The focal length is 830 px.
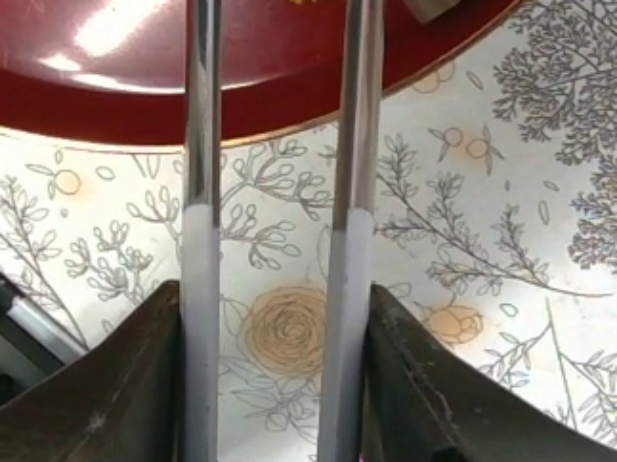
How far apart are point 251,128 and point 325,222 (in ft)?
0.173

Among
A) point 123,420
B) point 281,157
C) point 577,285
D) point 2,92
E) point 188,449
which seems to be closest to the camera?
point 123,420

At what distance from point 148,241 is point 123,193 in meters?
0.019

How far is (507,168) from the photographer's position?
27.3 cm

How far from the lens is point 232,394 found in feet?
1.035

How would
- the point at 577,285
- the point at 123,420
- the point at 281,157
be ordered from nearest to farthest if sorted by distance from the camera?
1. the point at 123,420
2. the point at 281,157
3. the point at 577,285

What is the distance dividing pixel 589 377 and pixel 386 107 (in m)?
0.130

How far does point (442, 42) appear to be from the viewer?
23.0 cm

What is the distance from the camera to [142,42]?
0.252m

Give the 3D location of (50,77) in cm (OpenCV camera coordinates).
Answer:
(-8.1, -4.8, 25.5)

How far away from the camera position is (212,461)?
0.128 metres

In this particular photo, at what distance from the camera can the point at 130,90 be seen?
0.257 meters

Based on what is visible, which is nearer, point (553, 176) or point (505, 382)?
point (553, 176)

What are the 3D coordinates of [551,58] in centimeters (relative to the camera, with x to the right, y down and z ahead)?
(7.5, -5.4, 25.6)

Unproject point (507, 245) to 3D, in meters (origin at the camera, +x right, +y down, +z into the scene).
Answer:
(0.068, 0.005, 0.286)

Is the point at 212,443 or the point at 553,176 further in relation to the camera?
the point at 553,176

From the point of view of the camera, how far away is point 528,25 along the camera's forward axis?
25.1cm

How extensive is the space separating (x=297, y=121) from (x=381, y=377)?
141 millimetres

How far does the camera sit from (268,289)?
11.59 inches

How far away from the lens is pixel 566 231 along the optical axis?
0.928ft

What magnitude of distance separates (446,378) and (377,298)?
3.4cm

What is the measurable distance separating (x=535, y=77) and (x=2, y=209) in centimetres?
18.3

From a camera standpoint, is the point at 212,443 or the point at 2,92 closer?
the point at 212,443
